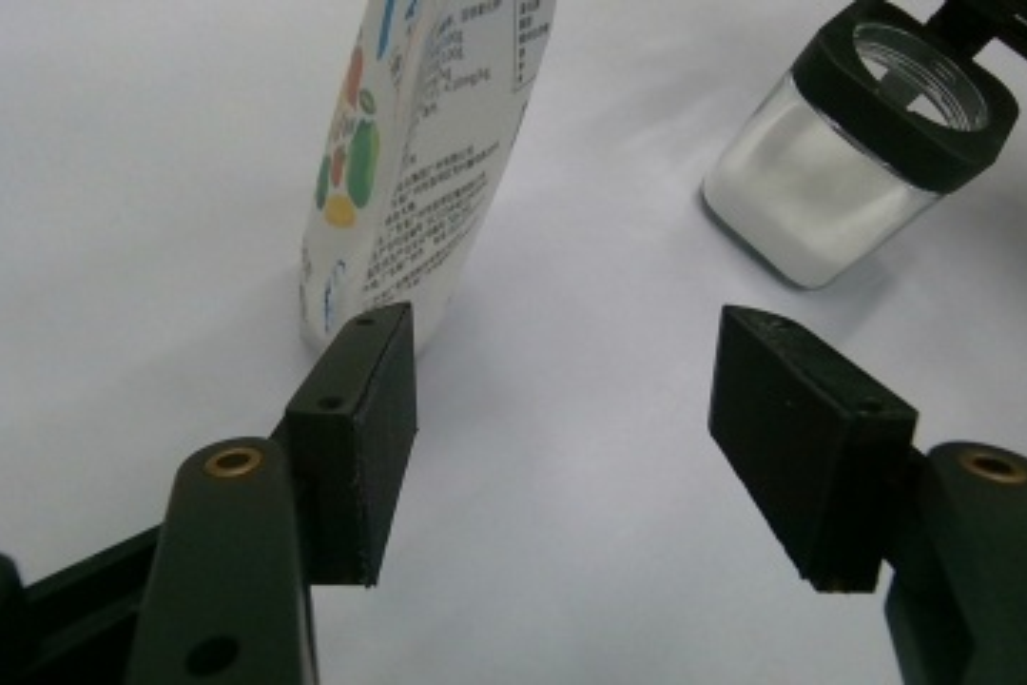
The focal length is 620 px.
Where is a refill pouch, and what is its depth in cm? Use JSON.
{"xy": [449, 52], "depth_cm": 12.6}
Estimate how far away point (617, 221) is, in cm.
25.8
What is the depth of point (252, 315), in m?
0.191
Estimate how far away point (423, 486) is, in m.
0.179
